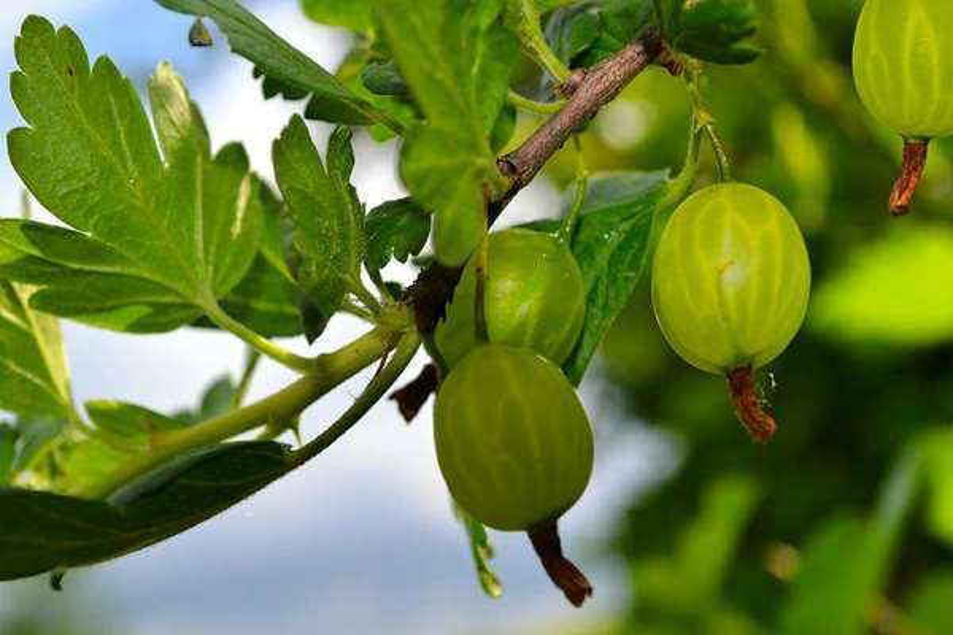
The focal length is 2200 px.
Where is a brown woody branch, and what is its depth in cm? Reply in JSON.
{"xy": [542, 151], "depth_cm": 20.7}
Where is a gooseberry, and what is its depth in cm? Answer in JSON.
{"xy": [517, 450], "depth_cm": 20.1}
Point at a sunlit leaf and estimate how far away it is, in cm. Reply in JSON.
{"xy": [321, 216], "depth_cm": 21.1}
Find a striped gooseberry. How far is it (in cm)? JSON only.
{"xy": [731, 288], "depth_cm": 21.1}
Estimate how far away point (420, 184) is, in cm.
18.9
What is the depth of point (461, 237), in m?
0.192
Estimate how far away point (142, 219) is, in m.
0.228
